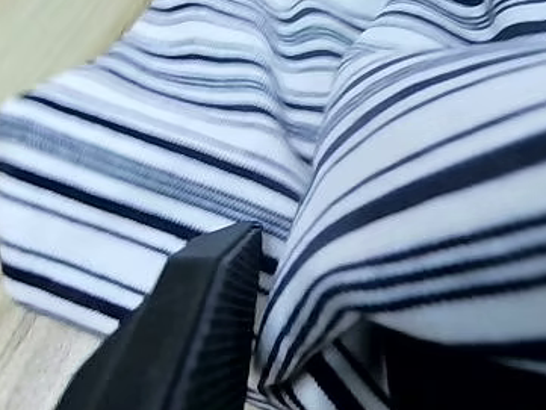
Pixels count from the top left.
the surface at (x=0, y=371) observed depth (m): 0.116
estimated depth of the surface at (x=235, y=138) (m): 0.130
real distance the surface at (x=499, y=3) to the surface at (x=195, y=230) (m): 0.122
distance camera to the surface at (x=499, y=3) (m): 0.145
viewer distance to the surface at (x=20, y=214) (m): 0.126
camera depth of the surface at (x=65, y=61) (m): 0.149
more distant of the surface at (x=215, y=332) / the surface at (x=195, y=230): surface at (x=195, y=230)
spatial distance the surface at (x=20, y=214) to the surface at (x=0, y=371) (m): 0.038
